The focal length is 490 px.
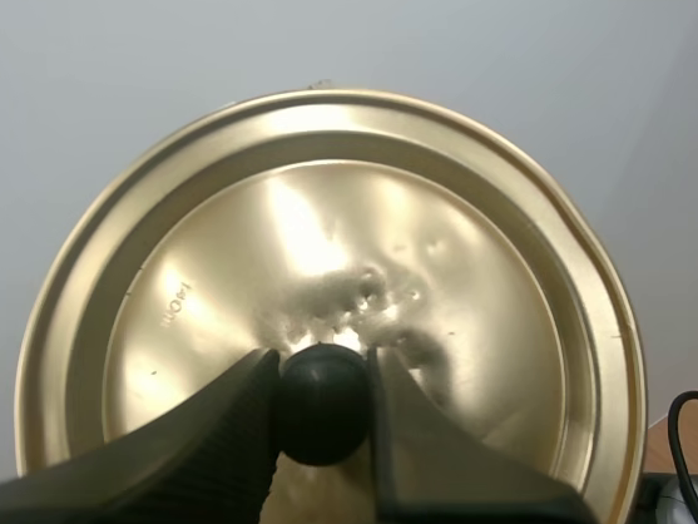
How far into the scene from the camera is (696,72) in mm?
463

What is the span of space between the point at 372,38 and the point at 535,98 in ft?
0.54

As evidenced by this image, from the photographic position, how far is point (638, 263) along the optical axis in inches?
20.86

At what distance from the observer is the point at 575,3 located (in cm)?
41.5

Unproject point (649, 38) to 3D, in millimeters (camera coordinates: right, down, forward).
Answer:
(288, -214, 441)

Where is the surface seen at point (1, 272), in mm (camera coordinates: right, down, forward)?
(-276, 8, 401)

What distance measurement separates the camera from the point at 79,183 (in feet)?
1.28

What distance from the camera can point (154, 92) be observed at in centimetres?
37.6

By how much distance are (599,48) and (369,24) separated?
0.731ft

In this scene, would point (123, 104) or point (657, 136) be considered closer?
point (123, 104)

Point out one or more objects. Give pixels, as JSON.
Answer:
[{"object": "lid", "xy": [343, 226]}]

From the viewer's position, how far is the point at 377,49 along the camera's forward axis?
39.7 centimetres

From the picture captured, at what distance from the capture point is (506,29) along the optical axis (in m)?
0.41

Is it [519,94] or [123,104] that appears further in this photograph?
[519,94]

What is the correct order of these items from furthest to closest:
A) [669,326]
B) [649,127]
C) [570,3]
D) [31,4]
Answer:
[669,326] → [649,127] → [570,3] → [31,4]

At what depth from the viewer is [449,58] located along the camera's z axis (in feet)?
1.35

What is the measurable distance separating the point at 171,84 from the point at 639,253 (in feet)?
1.65

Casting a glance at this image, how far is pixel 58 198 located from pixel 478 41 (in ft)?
1.21
